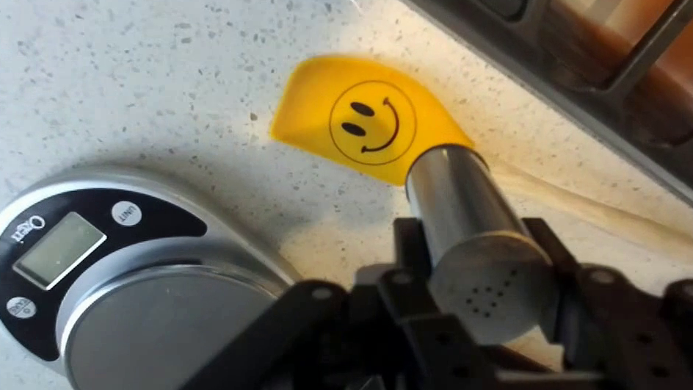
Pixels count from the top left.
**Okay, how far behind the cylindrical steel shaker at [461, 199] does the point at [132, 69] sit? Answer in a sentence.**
Compared with the cylindrical steel shaker at [461, 199], the point at [132, 69] is farther from the lens by 128mm.

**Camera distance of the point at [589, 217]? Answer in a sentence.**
Seen from the camera, the point at [589, 217] lies at a depth of 347mm.

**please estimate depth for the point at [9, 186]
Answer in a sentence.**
The range from the camera to the point at [9, 186] is 309mm.

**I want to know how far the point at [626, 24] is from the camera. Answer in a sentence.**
The estimated depth of the point at [626, 24] from the camera is 319mm.

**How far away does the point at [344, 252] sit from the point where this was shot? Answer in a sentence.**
In camera coordinates, the point at [344, 252] has a depth of 356mm.

